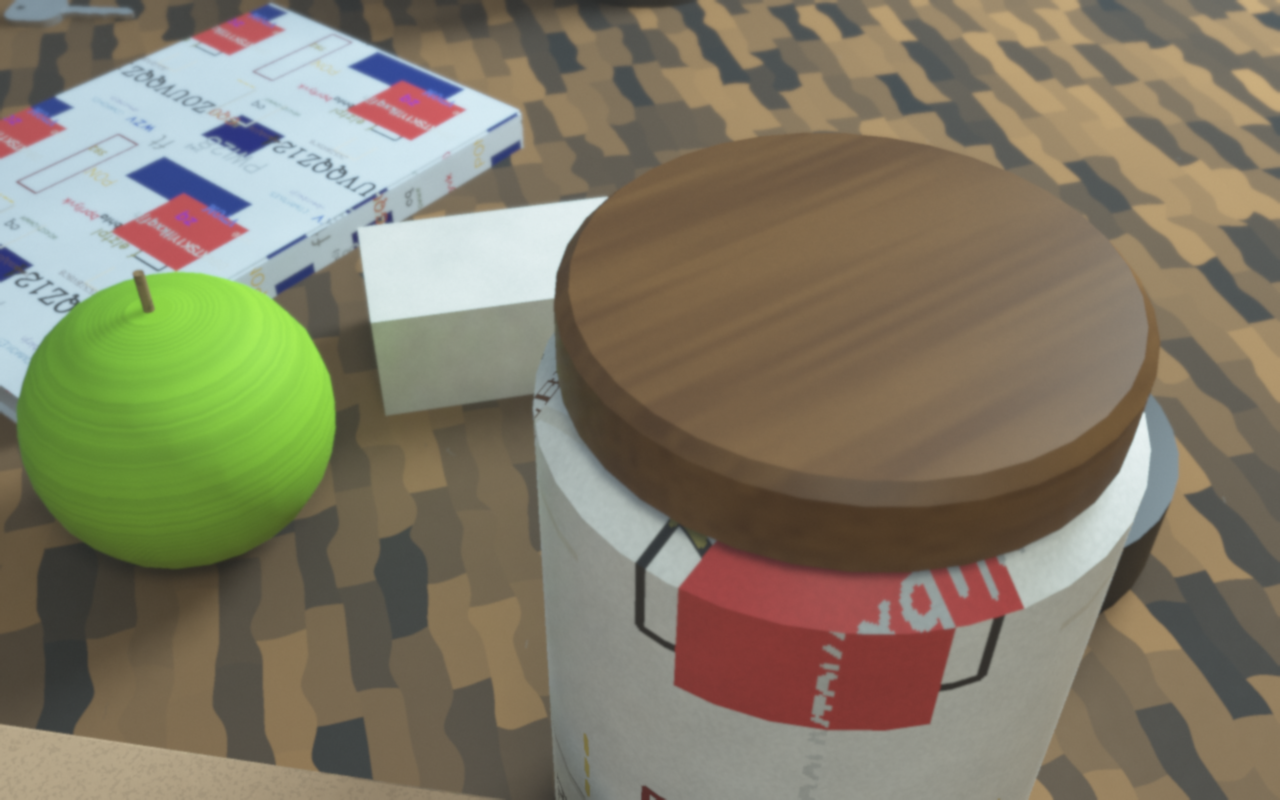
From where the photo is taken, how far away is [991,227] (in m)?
0.18

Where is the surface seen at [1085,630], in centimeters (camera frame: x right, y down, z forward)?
(6.0, 3.1, 17.9)

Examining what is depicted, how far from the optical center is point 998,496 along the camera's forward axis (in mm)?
147

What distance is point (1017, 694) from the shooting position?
0.17m

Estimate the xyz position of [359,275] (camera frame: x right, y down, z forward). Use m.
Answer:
(-0.087, -0.039, 0.412)

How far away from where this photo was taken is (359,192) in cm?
42.1

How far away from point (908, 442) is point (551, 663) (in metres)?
0.08

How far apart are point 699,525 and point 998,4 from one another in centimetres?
46.6

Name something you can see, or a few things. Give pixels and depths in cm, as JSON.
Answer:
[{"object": "jar", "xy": [831, 473], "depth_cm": 14.6}, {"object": "book", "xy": [224, 167], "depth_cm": 43.1}]

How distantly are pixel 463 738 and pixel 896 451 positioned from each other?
0.17m

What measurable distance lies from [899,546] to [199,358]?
186 mm

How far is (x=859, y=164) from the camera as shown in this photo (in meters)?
0.19

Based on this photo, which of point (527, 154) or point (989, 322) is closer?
point (989, 322)

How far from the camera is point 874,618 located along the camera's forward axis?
0.15m

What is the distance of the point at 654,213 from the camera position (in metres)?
0.18

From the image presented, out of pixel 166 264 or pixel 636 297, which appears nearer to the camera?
pixel 636 297

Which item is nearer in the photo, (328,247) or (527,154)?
(328,247)

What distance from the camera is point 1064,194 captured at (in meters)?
0.45
